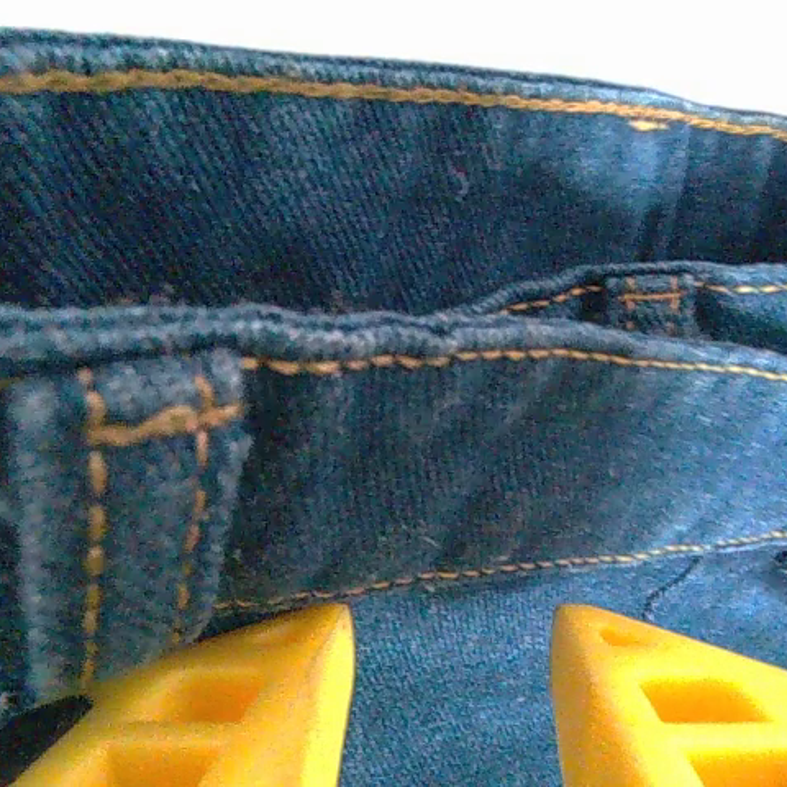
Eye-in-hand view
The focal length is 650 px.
Q: Alignment to the denim, two components please: lateral and vertical. (in centimeters) Number only. Positive means right and down.
A: [+0.1, -4.5]
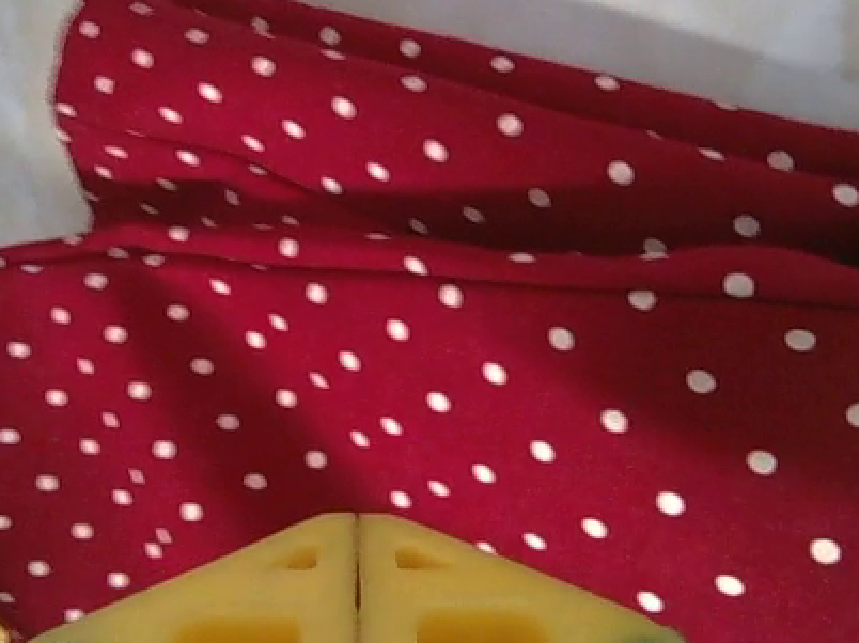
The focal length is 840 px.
Q: Alignment to the red polka-dot skirt, two components please: lateral and vertical. (in centimeters) Number only. Count right and down as positive.
A: [+4.6, -0.7]
